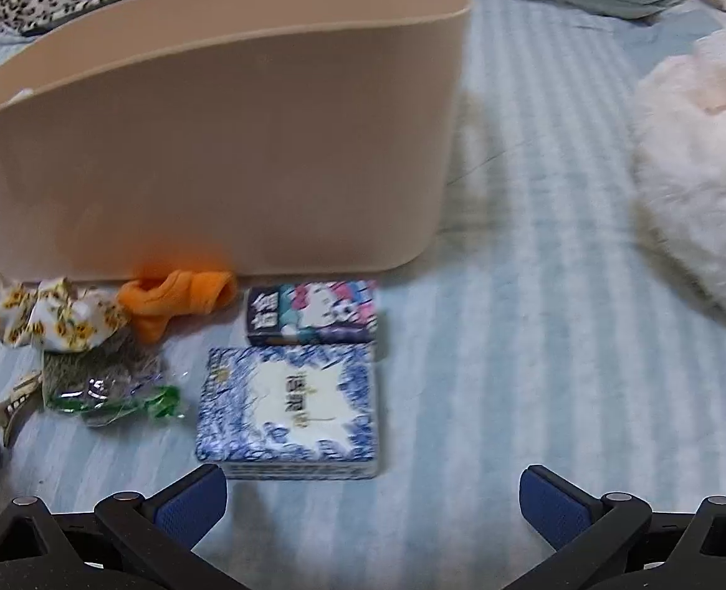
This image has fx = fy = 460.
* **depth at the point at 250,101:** 5.3 inches
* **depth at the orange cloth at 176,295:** 7.3 inches
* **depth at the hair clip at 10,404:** 6.7 inches
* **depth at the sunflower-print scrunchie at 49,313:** 5.8 inches
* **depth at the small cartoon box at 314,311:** 7.0 inches
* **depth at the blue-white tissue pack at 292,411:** 6.1 inches
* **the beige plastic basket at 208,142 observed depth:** 5.8 inches
